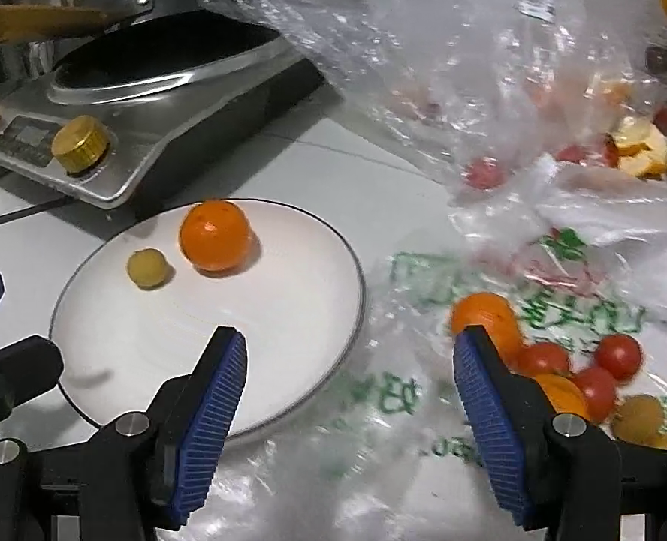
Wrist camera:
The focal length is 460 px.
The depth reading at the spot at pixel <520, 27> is 290mm.
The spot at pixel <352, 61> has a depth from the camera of 375mm.
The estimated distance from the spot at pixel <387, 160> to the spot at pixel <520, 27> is 160mm.
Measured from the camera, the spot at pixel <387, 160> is 391mm away.
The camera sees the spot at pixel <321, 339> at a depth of 238mm.
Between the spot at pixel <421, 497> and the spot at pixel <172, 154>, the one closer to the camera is the spot at pixel <421, 497>.
